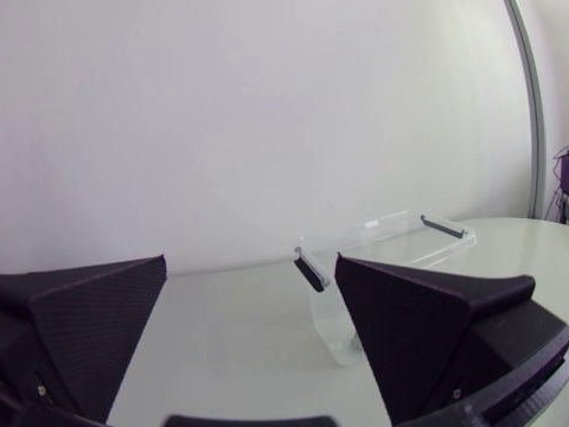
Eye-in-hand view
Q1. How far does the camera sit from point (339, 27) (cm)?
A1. Approximately 65.0 centimetres.

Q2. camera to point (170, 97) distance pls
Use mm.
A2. Approximately 615 millimetres.

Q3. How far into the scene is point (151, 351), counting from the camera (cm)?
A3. Approximately 41.8 centimetres.

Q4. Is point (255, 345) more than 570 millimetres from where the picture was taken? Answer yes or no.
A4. No.

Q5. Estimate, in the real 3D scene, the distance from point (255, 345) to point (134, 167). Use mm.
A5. Approximately 548 millimetres.

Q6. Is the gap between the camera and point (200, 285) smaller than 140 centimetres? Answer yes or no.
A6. Yes.

